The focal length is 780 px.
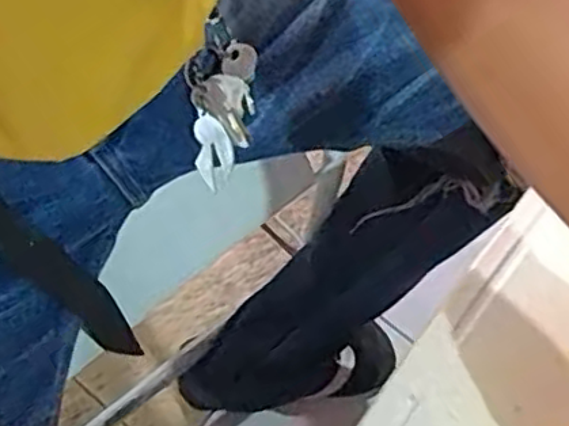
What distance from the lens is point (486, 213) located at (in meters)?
0.654

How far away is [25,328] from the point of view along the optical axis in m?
0.423

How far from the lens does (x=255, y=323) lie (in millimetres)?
772

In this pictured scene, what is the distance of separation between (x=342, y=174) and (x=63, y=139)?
32.8 cm

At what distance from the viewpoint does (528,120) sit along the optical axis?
342 mm

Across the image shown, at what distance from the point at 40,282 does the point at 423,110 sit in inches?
11.16

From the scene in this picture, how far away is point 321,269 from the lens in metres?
0.734

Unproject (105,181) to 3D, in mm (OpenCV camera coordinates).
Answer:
(-108, -19, 459)

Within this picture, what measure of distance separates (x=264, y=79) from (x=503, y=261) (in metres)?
0.177

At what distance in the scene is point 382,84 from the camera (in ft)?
1.716

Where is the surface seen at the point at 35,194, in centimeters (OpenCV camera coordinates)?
(-14.1, -1.0, 42.6)

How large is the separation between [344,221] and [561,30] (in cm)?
39.0

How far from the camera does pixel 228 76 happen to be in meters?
0.478

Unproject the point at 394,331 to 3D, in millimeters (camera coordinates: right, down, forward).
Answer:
(126, 142, 955)

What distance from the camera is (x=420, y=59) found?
524 millimetres

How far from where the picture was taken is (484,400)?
16.99 inches
